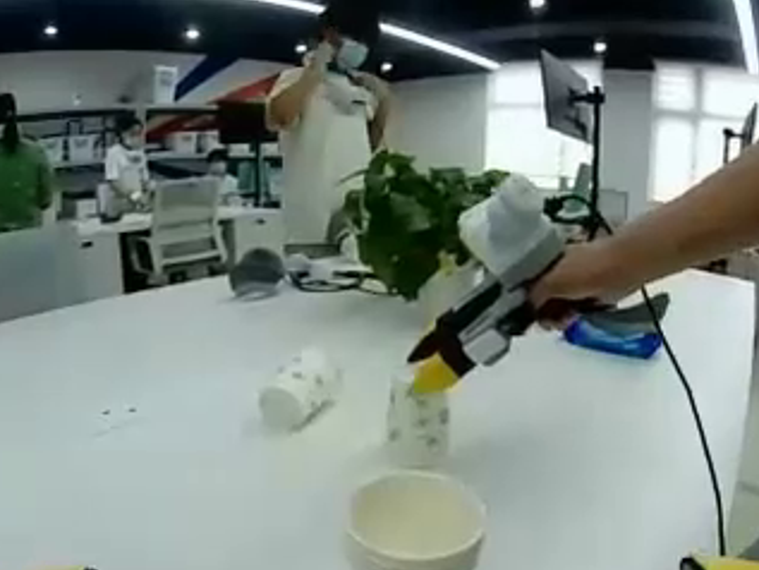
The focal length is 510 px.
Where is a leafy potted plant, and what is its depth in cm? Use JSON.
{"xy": [405, 209], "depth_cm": 80.9}
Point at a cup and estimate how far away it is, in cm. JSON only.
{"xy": [415, 525], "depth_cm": 25.5}
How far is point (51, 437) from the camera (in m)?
0.472
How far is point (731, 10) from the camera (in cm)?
297.5
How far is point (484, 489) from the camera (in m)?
0.440
